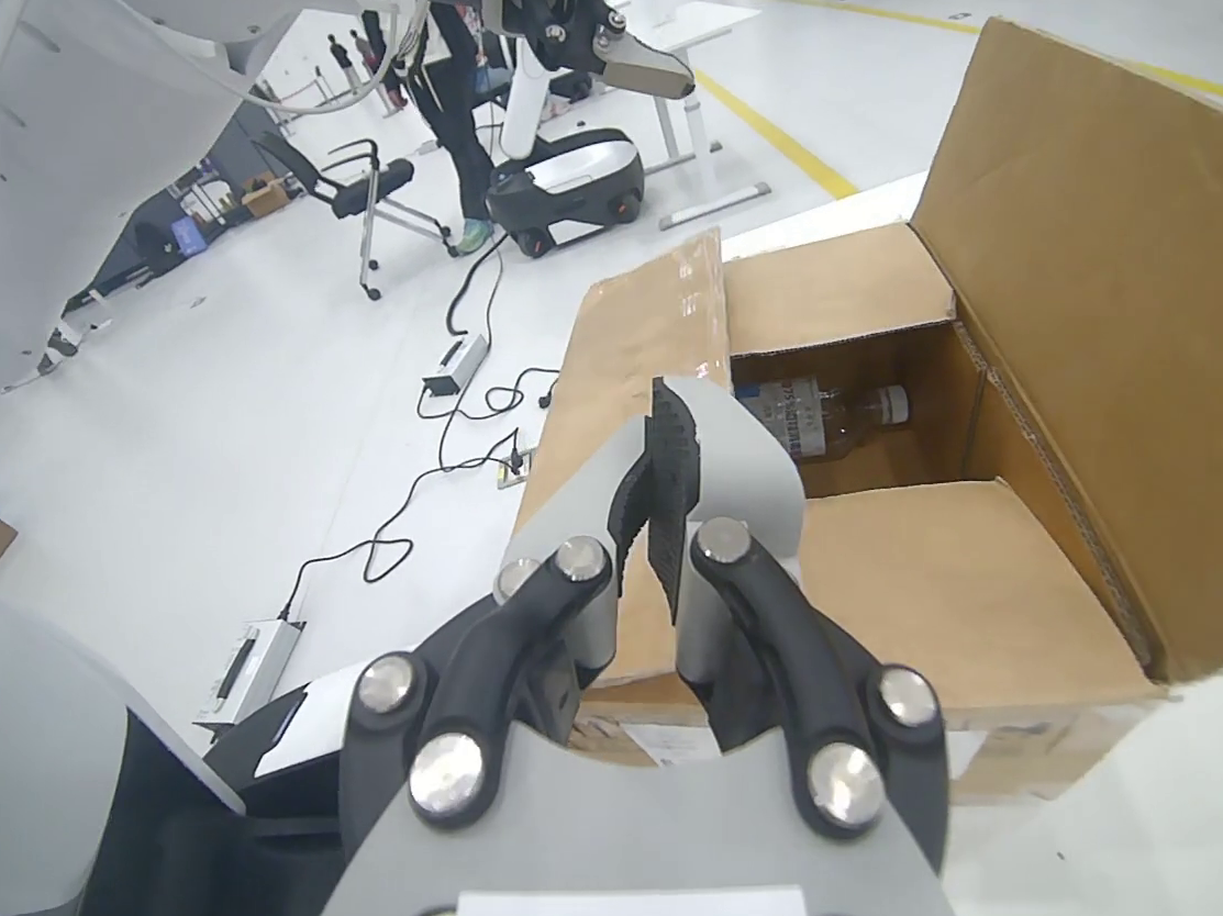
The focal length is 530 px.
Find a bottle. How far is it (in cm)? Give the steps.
Location: (816, 425)
Edge pixels: (821, 388), (826, 458)
Span in pixels = sqrt((826 - 821)**2 + (458 - 388)**2) = 70 px
Physical span ~ 5.5 cm
Depth = focal length * physical span / span in pixels = 530 * 5.5 / 70 = 41.6 cm
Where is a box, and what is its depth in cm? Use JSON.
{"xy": [1174, 227], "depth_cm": 17.5}
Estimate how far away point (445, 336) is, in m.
2.037
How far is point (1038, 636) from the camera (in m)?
0.170
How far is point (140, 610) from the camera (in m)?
1.450
